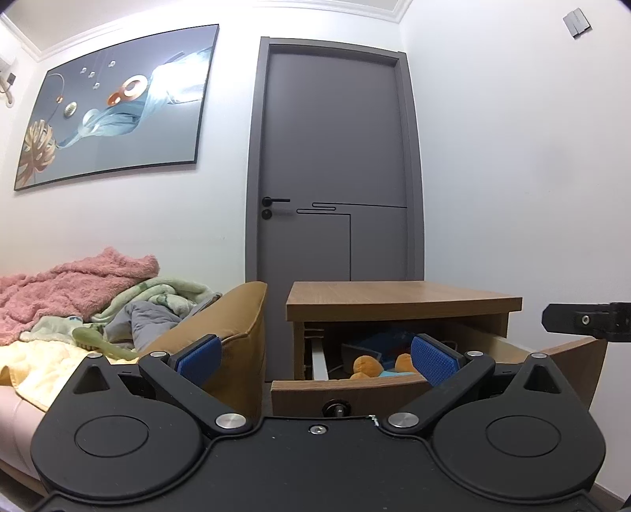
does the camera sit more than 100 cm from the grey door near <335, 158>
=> Yes
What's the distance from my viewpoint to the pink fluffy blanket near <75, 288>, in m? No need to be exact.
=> 0.77 m
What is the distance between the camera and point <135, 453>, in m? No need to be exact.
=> 0.04 m
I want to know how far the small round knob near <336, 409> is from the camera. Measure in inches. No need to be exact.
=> 8 in
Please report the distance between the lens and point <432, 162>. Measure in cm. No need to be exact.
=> 140 cm
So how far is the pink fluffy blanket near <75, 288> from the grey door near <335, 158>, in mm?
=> 1384 mm
